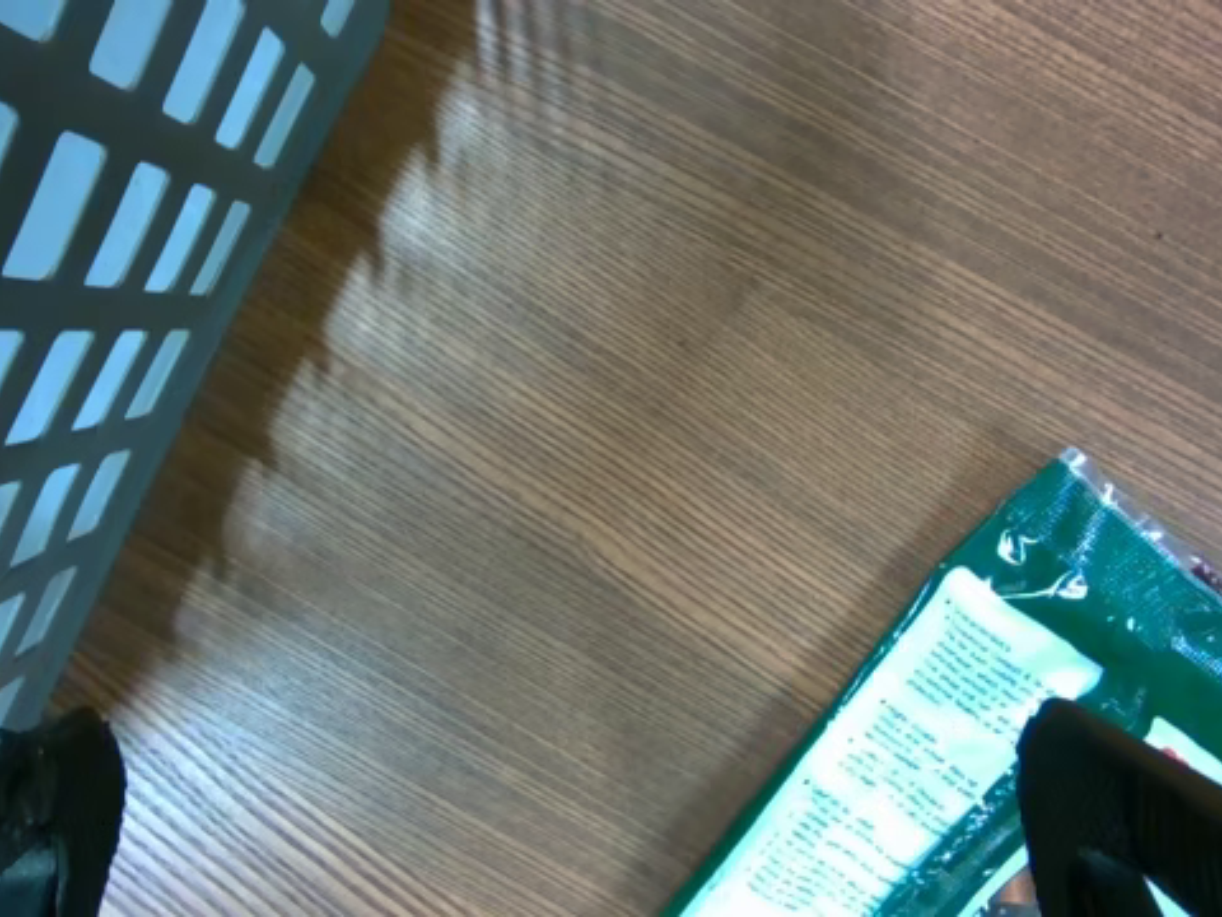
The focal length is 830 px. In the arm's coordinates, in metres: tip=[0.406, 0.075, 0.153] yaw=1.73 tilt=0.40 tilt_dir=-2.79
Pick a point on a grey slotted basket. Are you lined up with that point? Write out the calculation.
Grey slotted basket: pixel (47, 151)
Going straight down, the gripper lands at: (631, 533)
Offset right in the image ≈ -0.097 m
Offset up in the image ≈ 0.082 m
Image right, in the arm's axes = (cos(yaw), sin(yaw)) = (cos(1.73), sin(1.73)) = (-0.159, 0.987)
Image up, in the arm's axes = (-sin(yaw), cos(yaw)) = (-0.987, -0.159)
Move = offset right * image right + offset up * image up = -0.097 * (-0.159, 0.987) + 0.082 * (-0.987, -0.159) = (-0.066, -0.109) m
New position = tip + move = (0.406, 0.075) + (-0.066, -0.109) = (0.340, -0.034) m
Distance to move = sqrt((-0.066)^2 + (-0.109)^2) = 0.127 m
Lined up (within 0.02 m)? 0.127 >= 0.02, so no
